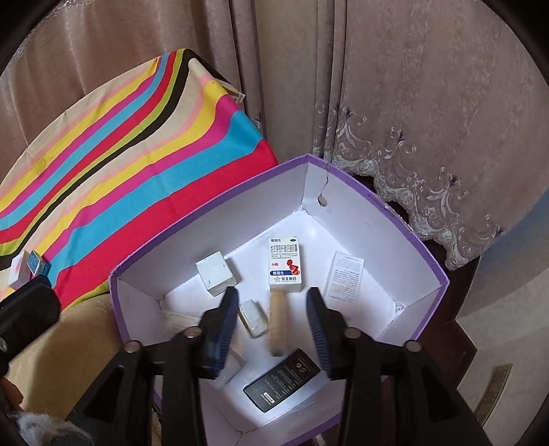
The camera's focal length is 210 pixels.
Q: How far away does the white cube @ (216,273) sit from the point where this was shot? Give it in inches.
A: About 11 in from the camera.
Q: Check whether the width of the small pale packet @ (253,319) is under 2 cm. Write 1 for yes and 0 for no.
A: 0
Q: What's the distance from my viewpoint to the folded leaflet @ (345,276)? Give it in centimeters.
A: Looks like 26 cm.
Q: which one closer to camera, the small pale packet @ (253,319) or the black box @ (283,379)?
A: The nearer one is the black box.
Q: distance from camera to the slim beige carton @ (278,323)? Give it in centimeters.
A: Estimated at 25 cm.
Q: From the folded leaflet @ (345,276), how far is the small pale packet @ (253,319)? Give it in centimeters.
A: The distance is about 13 cm.
